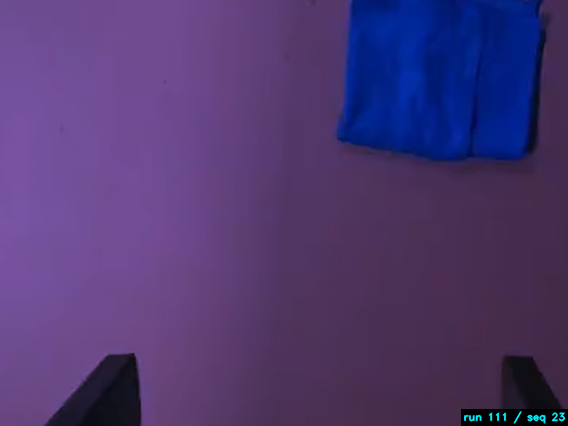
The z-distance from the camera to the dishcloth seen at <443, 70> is 55 centimetres.
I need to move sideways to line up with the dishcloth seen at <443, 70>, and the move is 8 centimetres right.
